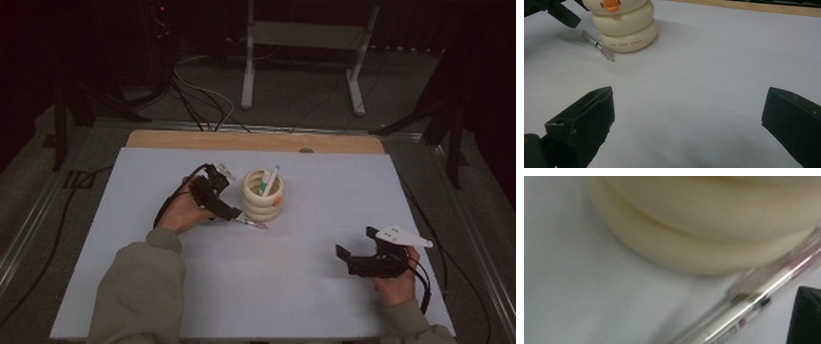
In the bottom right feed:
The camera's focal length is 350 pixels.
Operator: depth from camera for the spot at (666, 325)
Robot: 0.143 metres
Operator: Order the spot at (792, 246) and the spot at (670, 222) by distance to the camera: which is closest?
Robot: the spot at (670, 222)
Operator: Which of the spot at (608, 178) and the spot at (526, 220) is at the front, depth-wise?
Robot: the spot at (608, 178)
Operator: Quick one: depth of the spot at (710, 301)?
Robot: 0.150 metres
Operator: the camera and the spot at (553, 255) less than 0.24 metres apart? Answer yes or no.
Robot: yes
